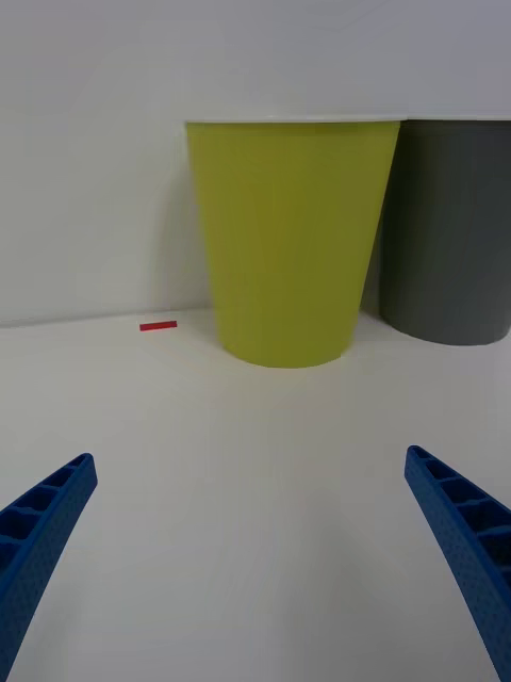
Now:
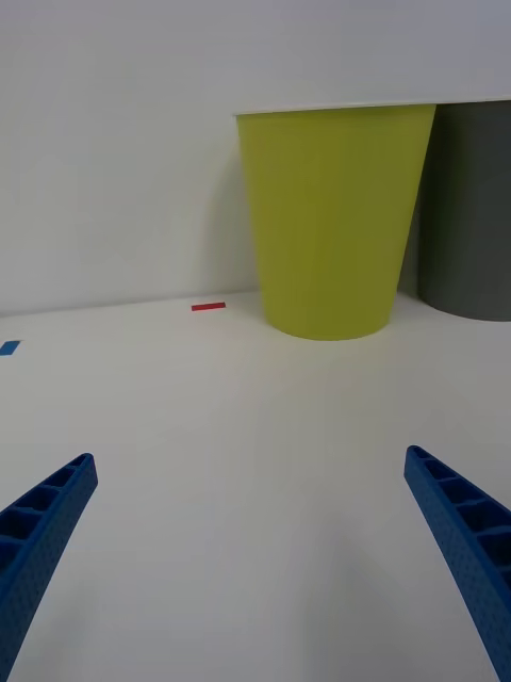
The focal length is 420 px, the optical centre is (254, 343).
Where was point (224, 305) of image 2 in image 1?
[175, 324]
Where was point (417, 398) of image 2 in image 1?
[381, 437]
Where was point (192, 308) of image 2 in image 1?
[140, 327]
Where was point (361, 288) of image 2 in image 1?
[321, 313]
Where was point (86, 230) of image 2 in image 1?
[20, 240]
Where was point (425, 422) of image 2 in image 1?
[389, 468]
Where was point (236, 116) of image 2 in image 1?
[187, 124]
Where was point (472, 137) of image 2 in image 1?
[437, 158]
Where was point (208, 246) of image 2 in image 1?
[158, 260]
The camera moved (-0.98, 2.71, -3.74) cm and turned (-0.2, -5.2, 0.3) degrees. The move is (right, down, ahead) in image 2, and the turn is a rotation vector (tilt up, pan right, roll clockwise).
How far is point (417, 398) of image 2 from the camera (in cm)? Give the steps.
Match in image 1: (381, 437)
Lens distortion: small
Corrected for the turn = (381, 437) rotated by (0.2, 5.2, -0.3) degrees = (424, 438)
Disparity in y = 438 - 398 = 40 px
Pixels from centre = 438 - 343 = 95 px
Depth = (focal length * move down - pixels from centre * move ahead) / disparity = (420 * 2.71 - 95 * (-3.74)) / 40 = (1138.2 - (-355.3)) / 40 = 1493.5 / 40 = 37.3 cm
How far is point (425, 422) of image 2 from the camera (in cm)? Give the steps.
Match in image 1: (389, 468)
Lens distortion: small
Corrected for the turn = (389, 468) rotated by (0.2, 5.2, -0.3) degrees = (433, 470)
Disparity in y = 470 - 422 = 48 px
Pixels from centre = 470 - 343 = 127 px
Depth = (focal length * move down - pixels from centre * move ahead) / disparity = (420 * 2.71 - 127 * (-3.74)) / 48 = (1138.2 - (-474.98)) / 48 = 1613.18 / 48 = 33.6 cm
